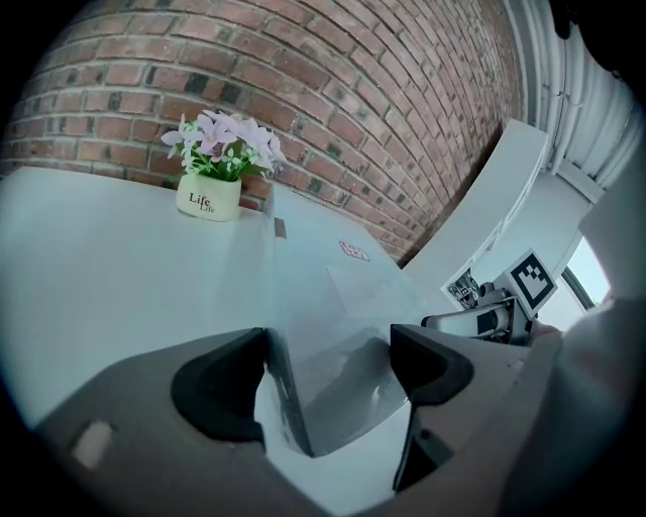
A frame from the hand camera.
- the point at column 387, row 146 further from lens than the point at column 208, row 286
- yes
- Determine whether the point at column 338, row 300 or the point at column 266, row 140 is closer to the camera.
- the point at column 338, row 300
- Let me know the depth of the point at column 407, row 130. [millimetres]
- 363 mm
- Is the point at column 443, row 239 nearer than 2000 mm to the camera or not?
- yes
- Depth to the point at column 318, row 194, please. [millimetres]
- 422 mm
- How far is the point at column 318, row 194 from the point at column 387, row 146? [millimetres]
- 261 mm
